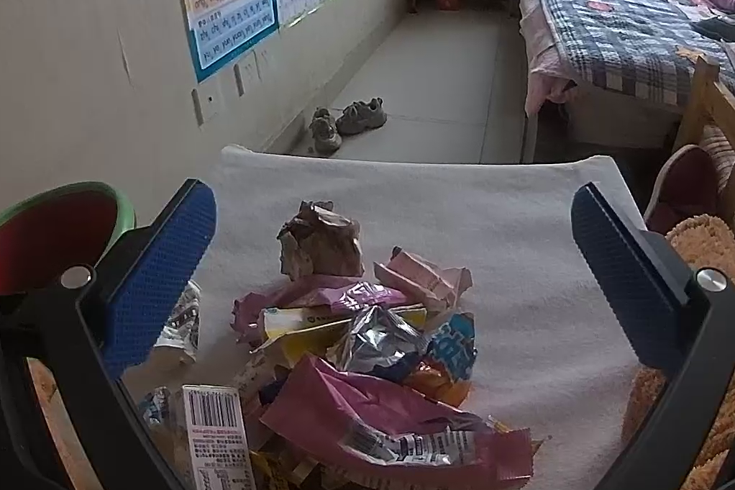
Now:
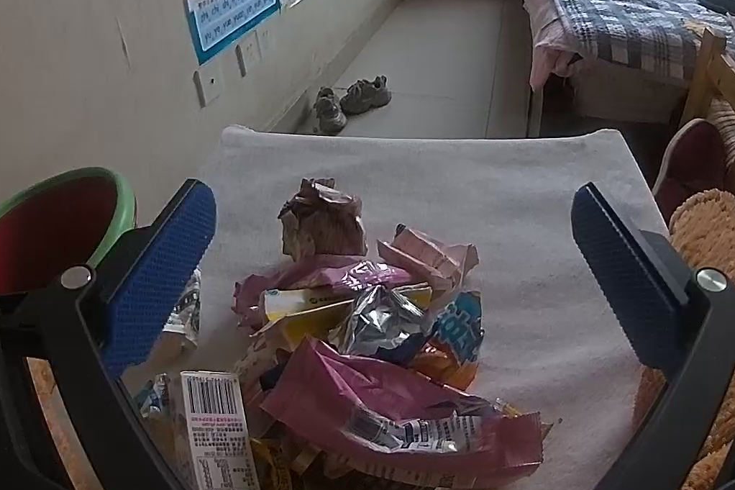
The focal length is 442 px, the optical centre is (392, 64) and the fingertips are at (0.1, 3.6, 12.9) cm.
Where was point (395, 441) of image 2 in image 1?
[390, 454]
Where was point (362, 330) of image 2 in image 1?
[358, 348]
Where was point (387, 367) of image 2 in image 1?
[383, 384]
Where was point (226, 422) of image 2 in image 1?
[226, 434]
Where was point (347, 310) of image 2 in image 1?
[345, 329]
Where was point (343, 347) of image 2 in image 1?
[340, 364]
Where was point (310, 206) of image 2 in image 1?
[308, 228]
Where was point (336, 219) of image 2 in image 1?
[334, 241]
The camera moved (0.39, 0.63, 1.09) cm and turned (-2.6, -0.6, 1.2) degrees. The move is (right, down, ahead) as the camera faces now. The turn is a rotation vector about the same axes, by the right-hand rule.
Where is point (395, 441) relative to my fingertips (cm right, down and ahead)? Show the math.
In image 1: (390, 454)
Lens distortion: too large to triangulate
Depth by eye ~ 16.9 cm
Right of the camera ~ 0.2 cm
Down from the camera ~ 19.8 cm
From the fingertips = (right, down, depth) - fingertips = (0.2, 19.8, 16.9) - (0.1, 3.6, 12.9) = (0.1, 16.2, 4.0) cm
Between the fingers? no
